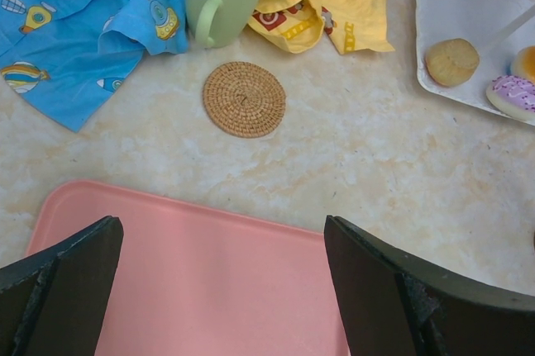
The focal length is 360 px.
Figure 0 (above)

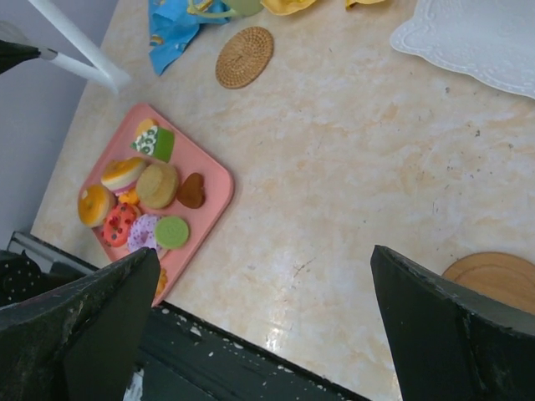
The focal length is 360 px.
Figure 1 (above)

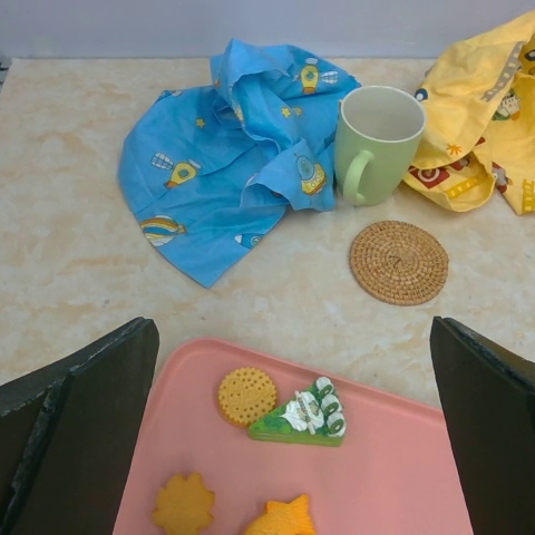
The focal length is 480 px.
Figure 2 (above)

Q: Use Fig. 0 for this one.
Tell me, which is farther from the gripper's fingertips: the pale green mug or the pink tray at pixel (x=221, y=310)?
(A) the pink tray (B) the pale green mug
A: B
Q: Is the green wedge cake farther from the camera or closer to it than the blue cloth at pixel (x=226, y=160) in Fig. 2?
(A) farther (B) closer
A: B
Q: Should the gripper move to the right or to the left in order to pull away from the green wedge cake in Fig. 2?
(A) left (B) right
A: A
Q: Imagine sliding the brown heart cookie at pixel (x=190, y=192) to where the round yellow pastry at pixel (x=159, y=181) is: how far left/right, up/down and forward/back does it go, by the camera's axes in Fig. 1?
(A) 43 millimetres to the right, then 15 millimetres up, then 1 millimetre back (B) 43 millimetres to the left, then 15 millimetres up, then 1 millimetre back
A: B
